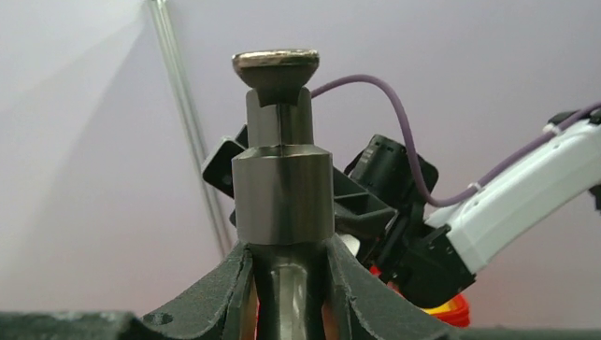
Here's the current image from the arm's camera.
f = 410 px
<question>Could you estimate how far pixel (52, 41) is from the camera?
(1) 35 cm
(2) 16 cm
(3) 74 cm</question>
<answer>(3) 74 cm</answer>
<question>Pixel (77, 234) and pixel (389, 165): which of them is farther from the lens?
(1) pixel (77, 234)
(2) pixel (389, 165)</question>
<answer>(1) pixel (77, 234)</answer>
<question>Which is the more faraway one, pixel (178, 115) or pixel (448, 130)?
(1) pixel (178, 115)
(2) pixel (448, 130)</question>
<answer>(1) pixel (178, 115)</answer>
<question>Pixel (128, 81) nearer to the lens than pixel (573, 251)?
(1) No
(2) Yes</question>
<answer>(1) No</answer>
